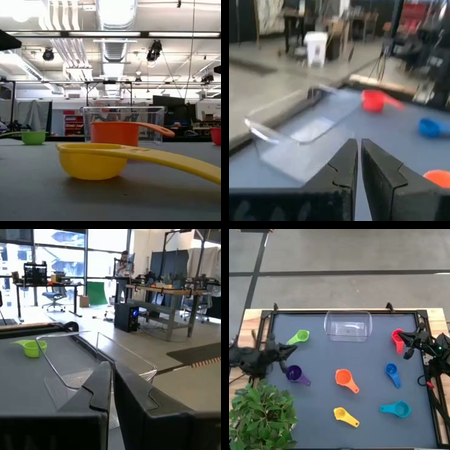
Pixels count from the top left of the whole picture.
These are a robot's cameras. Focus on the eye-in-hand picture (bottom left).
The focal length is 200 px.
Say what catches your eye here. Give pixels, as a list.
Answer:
- basket (98, 361)

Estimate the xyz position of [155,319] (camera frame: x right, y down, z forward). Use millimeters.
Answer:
(843, -375, 3859)

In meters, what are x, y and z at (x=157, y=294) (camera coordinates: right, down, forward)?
(0.922, -0.880, 4.053)

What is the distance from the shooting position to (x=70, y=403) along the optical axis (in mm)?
64

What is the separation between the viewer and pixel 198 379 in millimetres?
2283

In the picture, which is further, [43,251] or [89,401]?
[43,251]

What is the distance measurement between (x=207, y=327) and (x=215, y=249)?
1.726 m

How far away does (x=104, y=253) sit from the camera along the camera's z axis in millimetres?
5291

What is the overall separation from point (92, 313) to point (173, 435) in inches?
201.95

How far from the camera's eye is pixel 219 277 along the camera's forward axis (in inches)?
182.93

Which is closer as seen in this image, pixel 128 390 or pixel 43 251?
pixel 128 390

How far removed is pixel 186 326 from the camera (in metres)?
3.653

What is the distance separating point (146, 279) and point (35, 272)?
2313 millimetres

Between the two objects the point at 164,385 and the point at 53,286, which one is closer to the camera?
the point at 164,385

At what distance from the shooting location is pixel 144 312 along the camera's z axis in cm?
413.1

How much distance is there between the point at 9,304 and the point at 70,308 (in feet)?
4.852

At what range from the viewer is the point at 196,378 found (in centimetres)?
229.5

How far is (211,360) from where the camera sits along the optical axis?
110.14 inches
